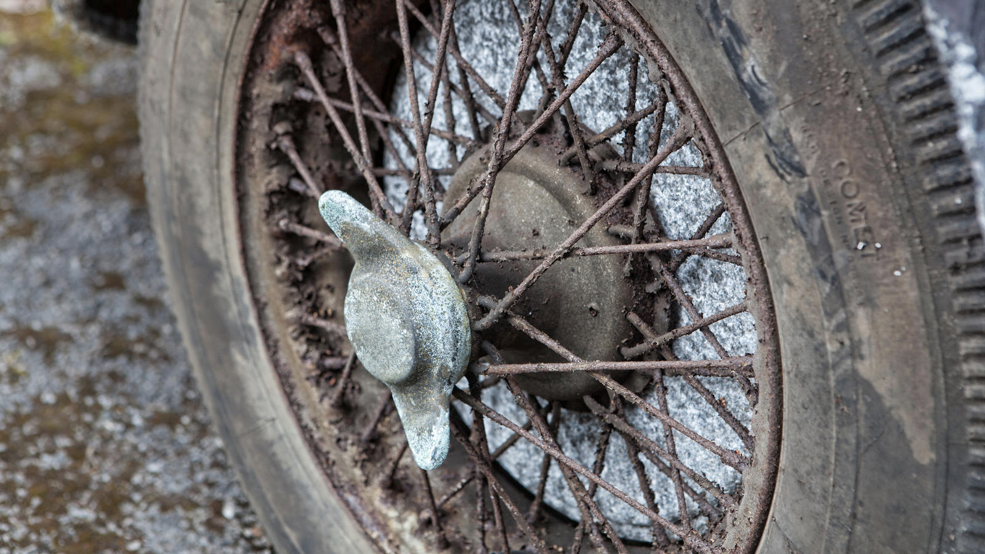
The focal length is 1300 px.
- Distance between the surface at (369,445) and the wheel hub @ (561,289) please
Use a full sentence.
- The direct distance between the surface at (369,445) and the wheel hub @ (561,289) works out to 9.9 in.
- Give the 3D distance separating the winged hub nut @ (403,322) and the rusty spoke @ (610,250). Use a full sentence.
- The estimated distance from the rusty spoke @ (610,250) to the winged hub nut @ (403,322) is 5.0 in.
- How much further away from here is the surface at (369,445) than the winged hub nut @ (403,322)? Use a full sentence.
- The depth offset of the surface at (369,445) relative to the winged hub nut @ (403,322) is 9.3 in.
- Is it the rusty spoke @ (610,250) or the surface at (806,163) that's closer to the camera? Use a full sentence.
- For the rusty spoke @ (610,250) versus the surface at (806,163), closer to the camera is the surface at (806,163).
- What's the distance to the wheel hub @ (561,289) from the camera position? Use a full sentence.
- The estimated depth of the wheel hub @ (561,289) from the camera is 32.4 in.
